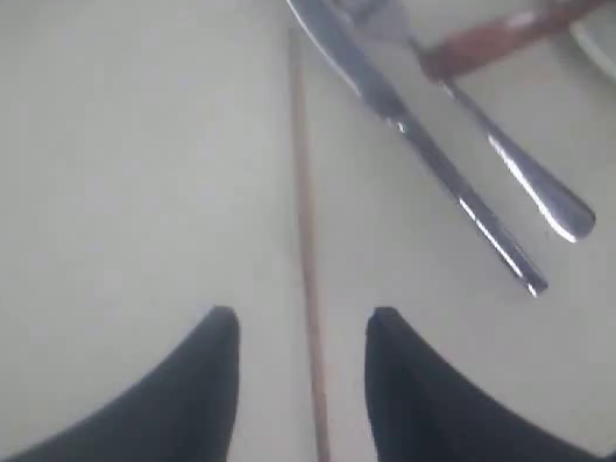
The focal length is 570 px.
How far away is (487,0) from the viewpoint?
0.27m

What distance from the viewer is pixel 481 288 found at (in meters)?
0.28

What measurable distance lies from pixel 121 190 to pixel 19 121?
0.207 ft

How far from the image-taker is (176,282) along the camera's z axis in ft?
0.96

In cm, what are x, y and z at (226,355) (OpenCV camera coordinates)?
(-1.4, 2.2, 10.2)

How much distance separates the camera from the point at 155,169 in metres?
0.29

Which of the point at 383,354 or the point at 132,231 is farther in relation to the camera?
the point at 132,231

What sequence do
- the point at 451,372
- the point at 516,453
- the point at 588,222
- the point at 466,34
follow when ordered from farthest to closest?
1. the point at 588,222
2. the point at 466,34
3. the point at 451,372
4. the point at 516,453

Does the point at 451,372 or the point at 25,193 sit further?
the point at 25,193

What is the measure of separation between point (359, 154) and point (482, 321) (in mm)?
102

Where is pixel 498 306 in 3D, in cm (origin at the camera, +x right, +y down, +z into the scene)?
(9.3, 3.7, 28.3)

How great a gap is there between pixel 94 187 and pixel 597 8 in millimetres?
239

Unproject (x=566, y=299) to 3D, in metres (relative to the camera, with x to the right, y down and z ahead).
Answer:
(0.124, 0.033, 0.280)

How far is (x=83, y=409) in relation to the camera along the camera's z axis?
30.2 centimetres

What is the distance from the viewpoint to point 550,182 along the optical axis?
27.5cm

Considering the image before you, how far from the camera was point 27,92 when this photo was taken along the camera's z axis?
0.29m

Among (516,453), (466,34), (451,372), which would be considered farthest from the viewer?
(466,34)

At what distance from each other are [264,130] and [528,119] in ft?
0.42

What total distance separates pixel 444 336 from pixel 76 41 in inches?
9.28

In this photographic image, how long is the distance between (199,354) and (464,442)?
0.04 meters

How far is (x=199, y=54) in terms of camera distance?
28.2cm

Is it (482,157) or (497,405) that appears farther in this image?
(482,157)

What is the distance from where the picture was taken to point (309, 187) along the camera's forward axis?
28.4 cm
